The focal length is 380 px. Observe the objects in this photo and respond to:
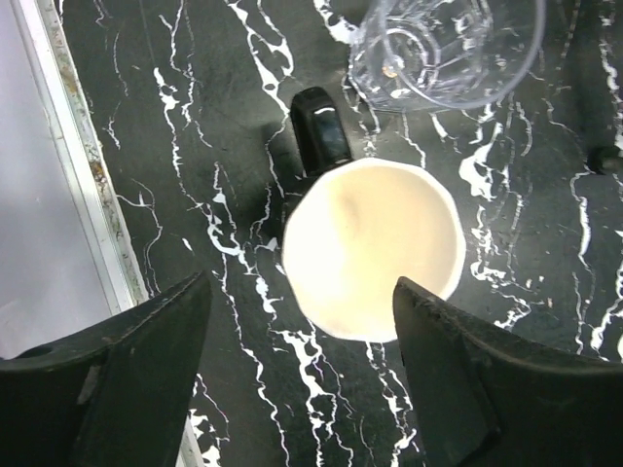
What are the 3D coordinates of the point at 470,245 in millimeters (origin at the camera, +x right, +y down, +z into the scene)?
(131, 8, 300)

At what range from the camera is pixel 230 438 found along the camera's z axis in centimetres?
29.9

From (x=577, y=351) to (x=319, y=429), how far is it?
23.8 cm

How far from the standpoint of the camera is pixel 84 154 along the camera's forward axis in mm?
246

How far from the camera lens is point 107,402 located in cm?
7.2

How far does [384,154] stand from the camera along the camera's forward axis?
0.904 feet

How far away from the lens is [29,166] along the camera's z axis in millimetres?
224

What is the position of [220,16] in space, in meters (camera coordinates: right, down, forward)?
(-0.054, -0.141, 0.243)

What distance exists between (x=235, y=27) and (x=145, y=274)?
0.579 ft

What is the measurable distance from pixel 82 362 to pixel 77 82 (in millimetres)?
235

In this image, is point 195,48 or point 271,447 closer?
point 195,48

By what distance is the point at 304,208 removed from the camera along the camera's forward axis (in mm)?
159

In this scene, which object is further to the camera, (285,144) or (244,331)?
(244,331)

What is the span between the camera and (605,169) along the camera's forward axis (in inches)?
11.83

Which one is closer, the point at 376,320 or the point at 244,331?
the point at 376,320

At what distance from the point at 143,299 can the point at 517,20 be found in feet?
1.097

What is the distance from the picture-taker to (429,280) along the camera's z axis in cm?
17.8

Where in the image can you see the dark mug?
(375,248)
